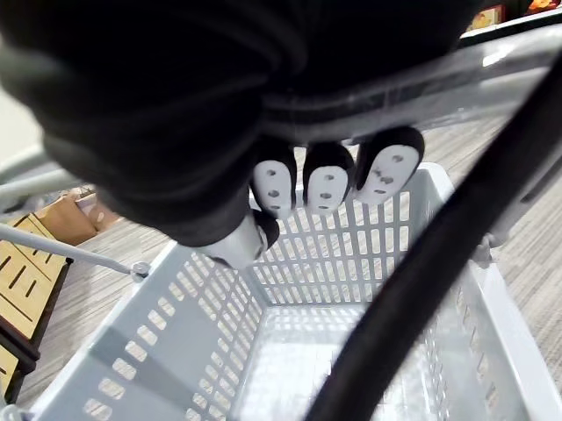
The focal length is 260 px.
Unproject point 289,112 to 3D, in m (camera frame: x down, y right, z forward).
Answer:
(-0.029, 0.004, 0.070)

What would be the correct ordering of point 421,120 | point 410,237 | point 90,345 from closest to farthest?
point 421,120
point 90,345
point 410,237

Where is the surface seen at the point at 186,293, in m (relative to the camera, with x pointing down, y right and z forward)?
(0.075, -0.090, 0.275)

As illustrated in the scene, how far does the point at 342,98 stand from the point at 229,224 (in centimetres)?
4.6

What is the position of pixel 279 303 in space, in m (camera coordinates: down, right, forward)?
(0.123, 0.009, 0.397)

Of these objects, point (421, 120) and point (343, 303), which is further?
point (343, 303)

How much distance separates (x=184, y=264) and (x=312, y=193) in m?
0.220

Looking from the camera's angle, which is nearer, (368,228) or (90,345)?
(90,345)

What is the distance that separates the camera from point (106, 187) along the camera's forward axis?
2.39 inches

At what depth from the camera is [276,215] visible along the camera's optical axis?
10.9 centimetres

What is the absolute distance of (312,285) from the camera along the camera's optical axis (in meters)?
0.362

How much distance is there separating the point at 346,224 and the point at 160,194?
0.254 m

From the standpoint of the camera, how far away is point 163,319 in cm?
24.7

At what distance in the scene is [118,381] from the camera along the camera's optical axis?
0.643 feet

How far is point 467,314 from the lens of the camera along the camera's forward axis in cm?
14.2

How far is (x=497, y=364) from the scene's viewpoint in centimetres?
10.9

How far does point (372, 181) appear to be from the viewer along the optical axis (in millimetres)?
88

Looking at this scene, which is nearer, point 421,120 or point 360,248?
point 421,120

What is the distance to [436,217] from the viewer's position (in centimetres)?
5.2

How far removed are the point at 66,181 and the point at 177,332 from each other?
219 millimetres

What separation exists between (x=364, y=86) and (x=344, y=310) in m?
0.336

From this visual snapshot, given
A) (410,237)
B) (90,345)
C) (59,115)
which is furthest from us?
(410,237)

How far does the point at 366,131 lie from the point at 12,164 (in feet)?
0.344
